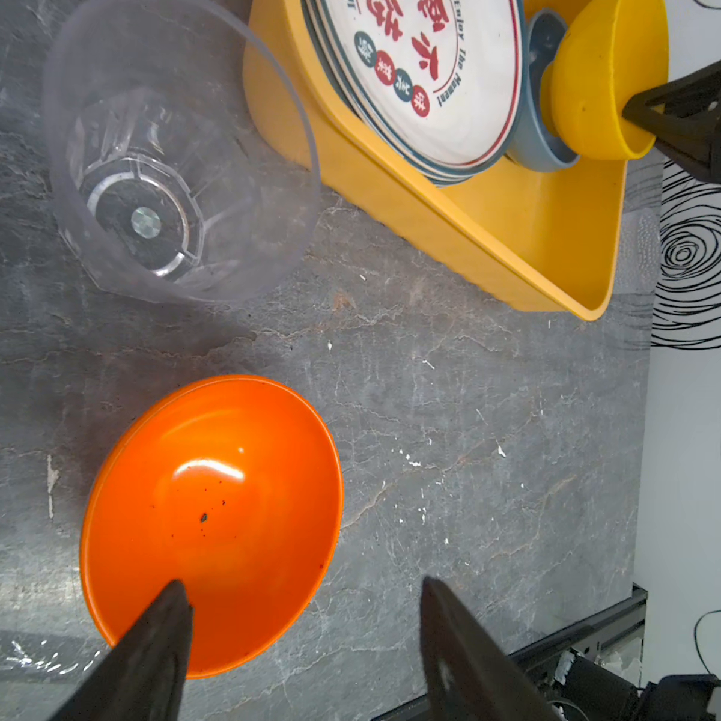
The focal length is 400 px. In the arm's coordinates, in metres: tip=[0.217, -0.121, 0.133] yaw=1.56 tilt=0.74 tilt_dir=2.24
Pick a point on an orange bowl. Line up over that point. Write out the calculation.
Orange bowl: at (217, 497)
Where the gripper would land: (157, 479)
Offset right in the image ≈ 0.031 m
Offset up in the image ≈ -0.016 m
Image right, in the arm's axes = (cos(yaw), sin(yaw)) = (cos(1.56), sin(1.56)) = (0.011, 1.000)
Image up, in the arm's axes = (-sin(yaw), cos(yaw)) = (-1.000, 0.011)
Move = offset right × image right + offset up × image up = 0.031 × (0.011, 1.000) + (-0.016) × (-1.000, 0.011) = (0.016, 0.031) m
Goal = tip + move = (0.217, -0.121) + (0.016, 0.031) = (0.233, -0.090) m
Distance to move = √(0.016² + 0.031²) = 0.035 m
Already lined up (within 0.02 m)? 0.035 ≥ 0.02, so no
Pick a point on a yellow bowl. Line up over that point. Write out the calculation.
Yellow bowl: at (609, 63)
Where the gripper would land: (157, 479)
Offset right in the image ≈ 0.273 m
Offset up in the image ≈ 0.236 m
Image right, in the arm's axes = (cos(yaw), sin(yaw)) = (cos(1.56), sin(1.56)) = (0.011, 1.000)
Image up, in the arm's axes = (-sin(yaw), cos(yaw)) = (-1.000, 0.011)
Move = offset right × image right + offset up × image up = 0.273 × (0.011, 1.000) + 0.236 × (-1.000, 0.011) = (-0.233, 0.276) m
Goal = tip + move = (0.217, -0.121) + (-0.233, 0.276) = (-0.016, 0.155) m
Distance to move = √((-0.233)² + 0.276²) = 0.361 m
Already lined up (within 0.02 m)? 0.361 ≥ 0.02, so no
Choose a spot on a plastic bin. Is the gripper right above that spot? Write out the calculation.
Plastic bin: at (521, 229)
Where the gripper would land: (157, 479)
Offset right in the image ≈ 0.344 m
Offset up in the image ≈ 0.166 m
Image right, in the arm's axes = (cos(yaw), sin(yaw)) = (cos(1.56), sin(1.56)) = (0.011, 1.000)
Image up, in the arm's axes = (-sin(yaw), cos(yaw)) = (-1.000, 0.011)
Move = offset right × image right + offset up × image up = 0.344 × (0.011, 1.000) + 0.166 × (-1.000, 0.011) = (-0.162, 0.346) m
Goal = tip + move = (0.217, -0.121) + (-0.162, 0.346) = (0.055, 0.225) m
Distance to move = √((-0.162)² + 0.346²) = 0.382 m
Lined up (within 0.02 m)? 0.382 ≥ 0.02, so no
